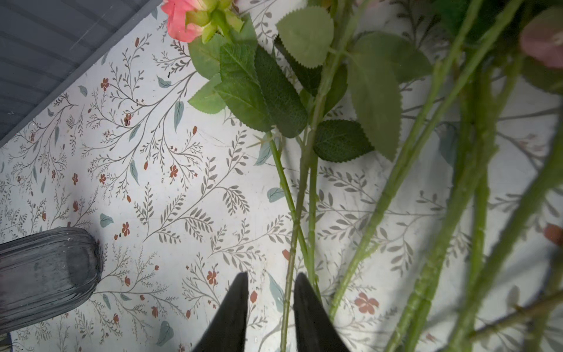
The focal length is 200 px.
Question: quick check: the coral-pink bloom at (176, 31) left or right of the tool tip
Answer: From what I can see, left.

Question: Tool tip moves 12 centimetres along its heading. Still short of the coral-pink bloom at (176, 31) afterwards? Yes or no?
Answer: Yes.

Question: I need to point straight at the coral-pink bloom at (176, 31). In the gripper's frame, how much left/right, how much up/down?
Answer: Move 9.3 centimetres to the left and 11.6 centimetres up.

